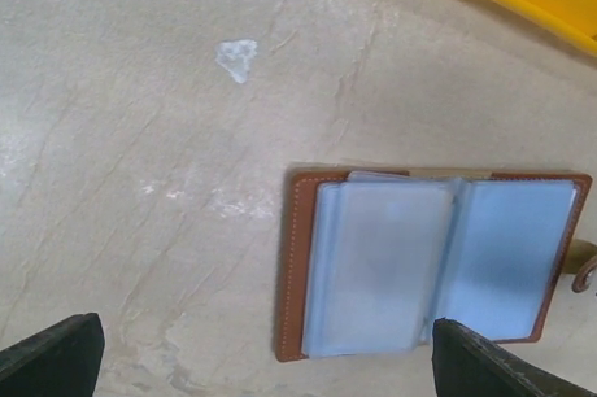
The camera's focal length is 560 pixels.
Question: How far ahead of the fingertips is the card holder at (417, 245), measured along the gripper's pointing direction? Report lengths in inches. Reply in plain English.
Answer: Measured along the approach axis, the fingertips are short of the card holder at (417, 245) by 3.8 inches.

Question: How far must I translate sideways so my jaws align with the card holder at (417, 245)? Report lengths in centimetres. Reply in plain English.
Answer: Laterally, the card holder at (417, 245) lies away from the gripper tips by 6.8 centimetres to the right.

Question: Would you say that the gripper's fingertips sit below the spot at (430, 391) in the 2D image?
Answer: No.

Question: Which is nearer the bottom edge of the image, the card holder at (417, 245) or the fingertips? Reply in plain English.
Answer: The fingertips are closer to the bottom edge than the card holder at (417, 245).

